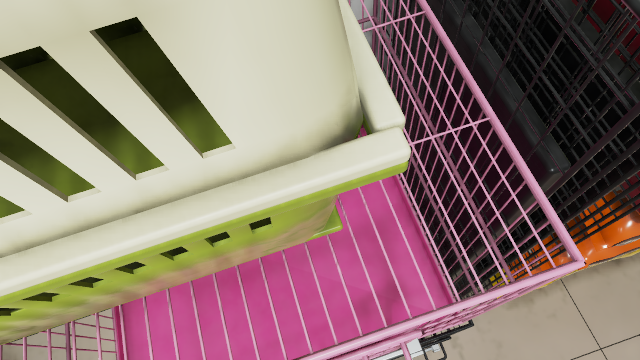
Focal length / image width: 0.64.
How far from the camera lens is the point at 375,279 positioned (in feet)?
2.548

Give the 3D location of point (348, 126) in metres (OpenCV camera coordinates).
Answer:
(0.013, -0.025, 0.192)

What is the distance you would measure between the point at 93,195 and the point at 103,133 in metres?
0.282

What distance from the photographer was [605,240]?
29.90 inches

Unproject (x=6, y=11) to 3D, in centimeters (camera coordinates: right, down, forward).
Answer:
(-7.6, -4.1, 10.1)

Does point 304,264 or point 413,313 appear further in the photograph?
point 304,264

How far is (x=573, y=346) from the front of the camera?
4.062 feet

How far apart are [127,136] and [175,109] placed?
0.173ft

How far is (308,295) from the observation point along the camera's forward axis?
0.775 metres

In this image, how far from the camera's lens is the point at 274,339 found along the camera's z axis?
74.8 centimetres

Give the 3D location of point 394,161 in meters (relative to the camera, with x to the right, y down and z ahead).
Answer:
(0.033, -0.008, 0.187)

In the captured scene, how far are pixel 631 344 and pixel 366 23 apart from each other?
1234 millimetres

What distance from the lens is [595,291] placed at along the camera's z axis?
1.296 m

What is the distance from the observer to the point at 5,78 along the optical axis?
11.5 centimetres

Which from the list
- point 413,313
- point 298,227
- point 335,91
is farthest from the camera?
point 413,313

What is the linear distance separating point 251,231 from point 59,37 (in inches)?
6.72

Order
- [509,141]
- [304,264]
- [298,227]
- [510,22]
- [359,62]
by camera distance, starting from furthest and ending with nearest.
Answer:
[304,264] > [510,22] > [509,141] > [298,227] > [359,62]

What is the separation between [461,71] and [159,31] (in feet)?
1.178

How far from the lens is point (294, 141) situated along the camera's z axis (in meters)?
0.175

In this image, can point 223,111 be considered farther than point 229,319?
No

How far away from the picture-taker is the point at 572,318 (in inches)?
49.99

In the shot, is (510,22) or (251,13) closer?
(251,13)

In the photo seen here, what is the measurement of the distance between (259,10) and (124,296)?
0.906 ft
